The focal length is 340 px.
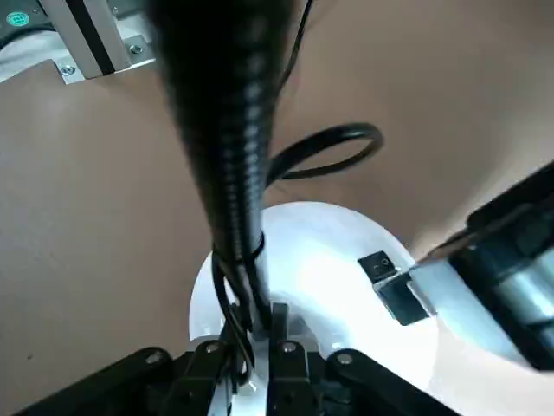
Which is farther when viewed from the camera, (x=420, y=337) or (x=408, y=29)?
(x=408, y=29)

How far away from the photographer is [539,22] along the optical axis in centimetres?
34.7

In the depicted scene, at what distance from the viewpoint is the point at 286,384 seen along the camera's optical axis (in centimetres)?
8.4

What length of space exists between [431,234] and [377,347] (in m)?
0.093

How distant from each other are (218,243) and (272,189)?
0.562 ft

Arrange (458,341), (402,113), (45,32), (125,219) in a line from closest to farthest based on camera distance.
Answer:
(458,341), (125,219), (402,113), (45,32)

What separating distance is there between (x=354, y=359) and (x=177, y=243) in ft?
0.486

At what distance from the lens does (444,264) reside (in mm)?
98

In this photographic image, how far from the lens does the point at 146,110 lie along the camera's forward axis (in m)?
0.270

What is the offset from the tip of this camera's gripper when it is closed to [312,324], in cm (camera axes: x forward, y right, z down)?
(2.4, 2.7, 0.9)

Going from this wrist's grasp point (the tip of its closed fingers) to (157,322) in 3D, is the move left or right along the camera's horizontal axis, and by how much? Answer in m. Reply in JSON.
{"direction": "left", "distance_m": 0.062}

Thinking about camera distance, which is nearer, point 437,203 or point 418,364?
point 418,364

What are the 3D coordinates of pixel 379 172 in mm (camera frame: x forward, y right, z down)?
(251, 75, -30)

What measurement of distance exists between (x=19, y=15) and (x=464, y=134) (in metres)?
0.411

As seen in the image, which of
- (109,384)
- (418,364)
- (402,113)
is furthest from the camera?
(402,113)

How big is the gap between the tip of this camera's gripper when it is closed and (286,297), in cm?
3.4

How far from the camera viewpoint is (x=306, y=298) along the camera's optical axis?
0.614ft

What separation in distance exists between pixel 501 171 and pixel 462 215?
0.057m

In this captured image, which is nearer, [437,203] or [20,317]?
[20,317]

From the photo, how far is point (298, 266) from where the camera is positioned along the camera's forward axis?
0.195 meters

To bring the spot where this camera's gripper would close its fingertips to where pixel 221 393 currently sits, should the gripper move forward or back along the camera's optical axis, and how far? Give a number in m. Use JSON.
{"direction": "back", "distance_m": 0.057}

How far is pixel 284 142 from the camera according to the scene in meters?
0.261

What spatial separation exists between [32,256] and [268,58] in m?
0.235

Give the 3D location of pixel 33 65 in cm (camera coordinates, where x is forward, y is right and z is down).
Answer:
(28.8, -21.2, -12.7)

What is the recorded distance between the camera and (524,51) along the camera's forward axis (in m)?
0.325

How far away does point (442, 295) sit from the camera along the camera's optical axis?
105 mm

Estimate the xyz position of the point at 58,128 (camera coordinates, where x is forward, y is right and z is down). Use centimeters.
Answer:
(25.8, -17.1, -6.5)
